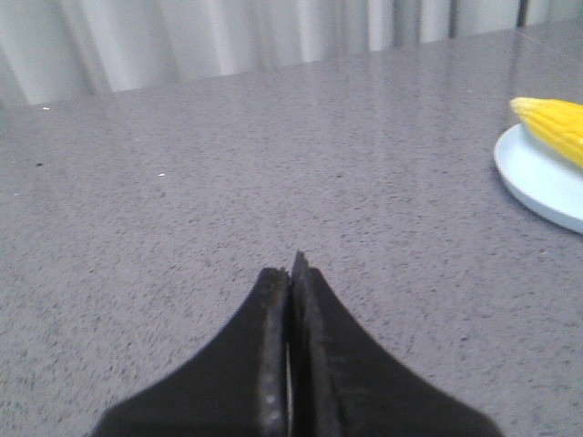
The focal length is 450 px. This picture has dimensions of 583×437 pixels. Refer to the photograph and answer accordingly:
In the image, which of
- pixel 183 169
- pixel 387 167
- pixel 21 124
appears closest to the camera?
pixel 387 167

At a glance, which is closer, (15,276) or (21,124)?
(15,276)

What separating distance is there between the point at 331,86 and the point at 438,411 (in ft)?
1.927

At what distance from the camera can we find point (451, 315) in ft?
0.940

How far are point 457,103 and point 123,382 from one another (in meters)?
0.453

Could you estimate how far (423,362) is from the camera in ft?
0.859

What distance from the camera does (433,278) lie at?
12.36 inches

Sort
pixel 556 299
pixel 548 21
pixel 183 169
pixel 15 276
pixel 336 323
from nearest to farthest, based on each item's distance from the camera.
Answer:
pixel 336 323 → pixel 556 299 → pixel 15 276 → pixel 183 169 → pixel 548 21

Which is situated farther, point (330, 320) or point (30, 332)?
point (30, 332)

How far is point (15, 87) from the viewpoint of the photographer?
0.688 meters

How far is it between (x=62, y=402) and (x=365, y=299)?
199mm

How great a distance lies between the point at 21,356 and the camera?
0.991 ft

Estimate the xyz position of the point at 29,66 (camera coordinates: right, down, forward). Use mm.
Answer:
(-390, -195, 668)

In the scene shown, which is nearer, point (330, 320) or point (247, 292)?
point (330, 320)

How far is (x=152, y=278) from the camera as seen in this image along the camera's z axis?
0.347m

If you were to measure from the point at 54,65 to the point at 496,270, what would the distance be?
0.672 m

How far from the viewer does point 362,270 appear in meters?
0.327

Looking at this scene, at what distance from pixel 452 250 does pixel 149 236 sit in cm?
25.0

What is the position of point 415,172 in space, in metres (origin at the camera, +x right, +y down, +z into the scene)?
(0.117, -0.024, 0.422)

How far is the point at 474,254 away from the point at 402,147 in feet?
0.548

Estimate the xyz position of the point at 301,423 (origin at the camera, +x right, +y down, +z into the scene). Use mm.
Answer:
(2, 42, 84)

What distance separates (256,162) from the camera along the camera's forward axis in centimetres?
47.2

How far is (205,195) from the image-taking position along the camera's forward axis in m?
0.433
